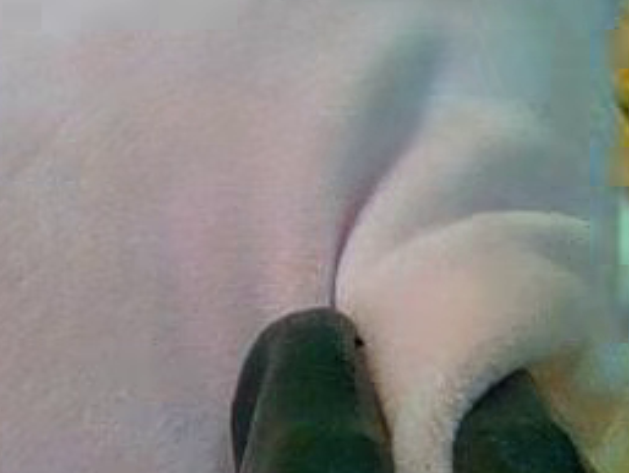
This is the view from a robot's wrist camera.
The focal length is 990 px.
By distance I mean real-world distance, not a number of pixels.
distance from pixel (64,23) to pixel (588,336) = 9.0 cm.
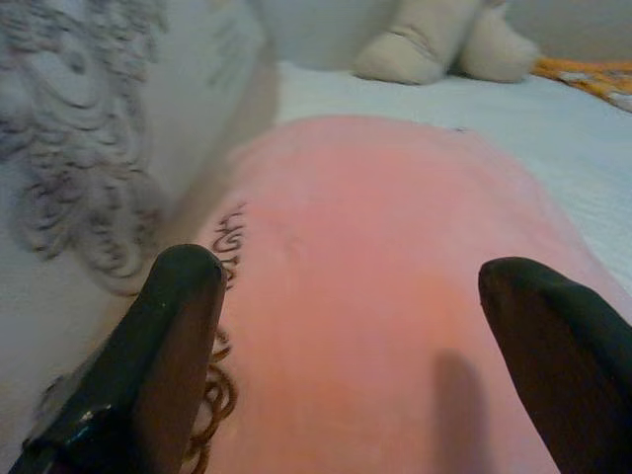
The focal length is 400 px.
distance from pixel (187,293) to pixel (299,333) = 7.0 cm.
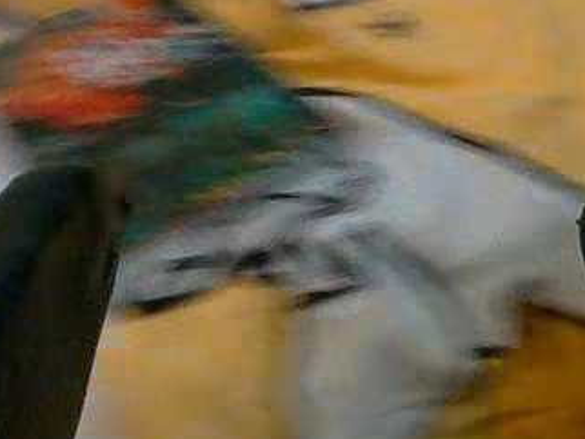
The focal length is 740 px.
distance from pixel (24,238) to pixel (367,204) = 25.9 cm.
